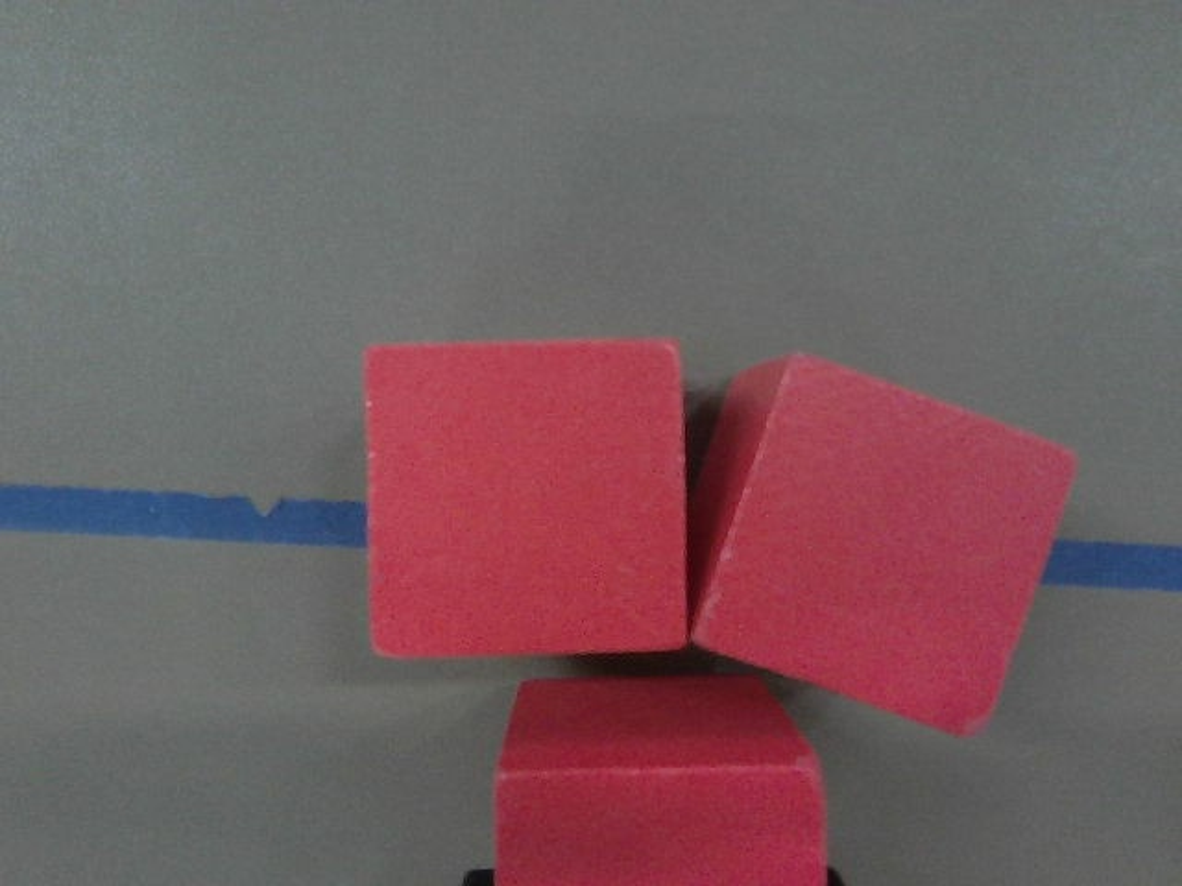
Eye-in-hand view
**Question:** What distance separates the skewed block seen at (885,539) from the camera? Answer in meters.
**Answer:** ~0.140 meters.

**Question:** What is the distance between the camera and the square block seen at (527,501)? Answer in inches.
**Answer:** ~5.4 inches.

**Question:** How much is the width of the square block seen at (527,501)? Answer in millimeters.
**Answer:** ~50 millimeters.

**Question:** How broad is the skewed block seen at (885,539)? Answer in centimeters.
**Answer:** ~6.1 centimeters.

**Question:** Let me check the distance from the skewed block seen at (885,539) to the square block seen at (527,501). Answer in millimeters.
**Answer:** ~59 millimeters.

